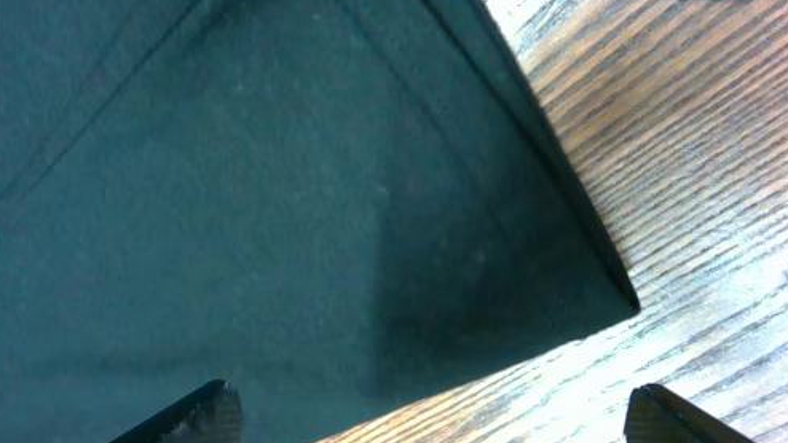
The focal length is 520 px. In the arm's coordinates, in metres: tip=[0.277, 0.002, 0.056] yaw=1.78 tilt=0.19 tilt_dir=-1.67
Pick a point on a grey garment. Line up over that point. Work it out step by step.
Grey garment: pixel (257, 199)
Going straight down, the gripper lands at: (473, 259)
Error right in the image: about -0.069 m
Error up in the image: about 0.014 m
Image right, in the arm's axes = (cos(yaw), sin(yaw)) = (cos(1.78), sin(1.78)) = (-0.208, 0.978)
Image up, in the arm's axes = (-sin(yaw), cos(yaw)) = (-0.978, -0.208)
Move = error right * image right + error up * image up = -0.069 * (-0.208, 0.978) + 0.014 * (-0.978, -0.208) = (0.001, -0.070) m
Goal = tip + move = (0.277, 0.002) + (0.001, -0.070) = (0.278, -0.068) m
Distance to move = sqrt(0.001^2 + (-0.070)^2) = 0.070 m
Lined up already (within 0.02 m)? 0.070 >= 0.02, so no
